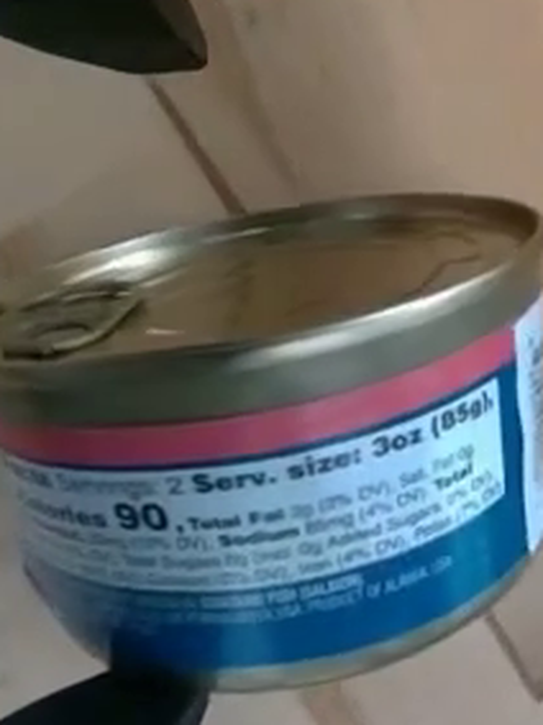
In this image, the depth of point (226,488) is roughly 8.9 cm.
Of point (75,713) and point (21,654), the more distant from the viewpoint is point (21,654).
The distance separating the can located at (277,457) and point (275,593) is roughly 1.6 cm.
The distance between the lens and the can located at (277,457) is 8.8 cm.
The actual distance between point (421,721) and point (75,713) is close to 11.7 cm.
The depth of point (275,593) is 9.3 cm.
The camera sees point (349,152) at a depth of 16.5 cm.
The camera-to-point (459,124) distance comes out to 16.7 cm.
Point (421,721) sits 19.5 cm from the camera.
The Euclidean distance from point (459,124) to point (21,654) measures 14.0 cm.
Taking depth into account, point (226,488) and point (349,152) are 9.6 cm apart.
